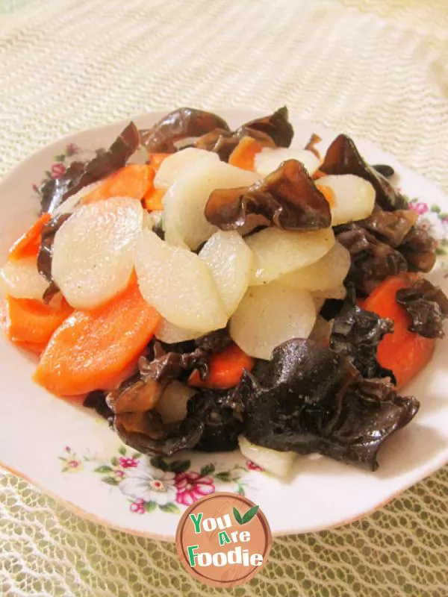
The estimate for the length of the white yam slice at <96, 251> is 5 cm.
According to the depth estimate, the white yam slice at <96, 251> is 37 cm from the camera.
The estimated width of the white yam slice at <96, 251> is 3 cm.
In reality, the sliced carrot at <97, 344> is 3 cm wide.
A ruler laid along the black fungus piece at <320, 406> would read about 6 cm.
